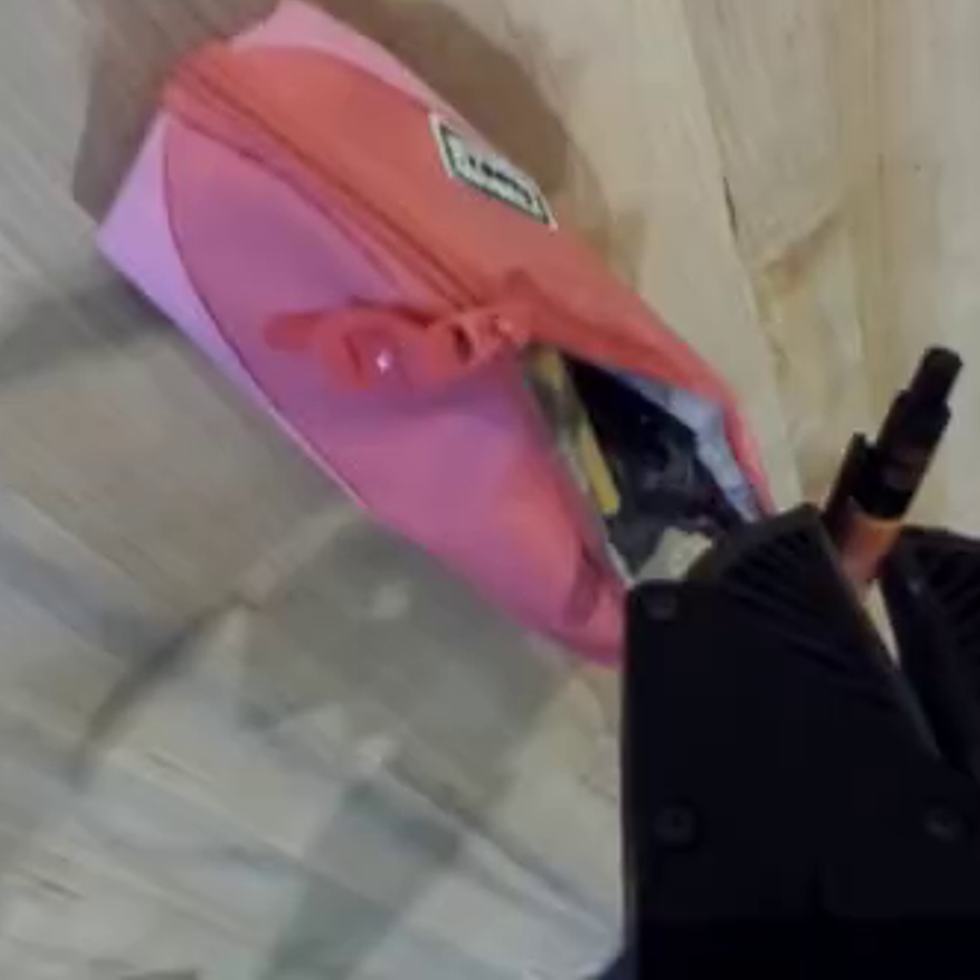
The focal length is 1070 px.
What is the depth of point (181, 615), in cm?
34.6
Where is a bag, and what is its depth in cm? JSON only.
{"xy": [352, 252], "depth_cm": 21.0}
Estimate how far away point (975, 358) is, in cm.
53.1
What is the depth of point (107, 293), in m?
0.268
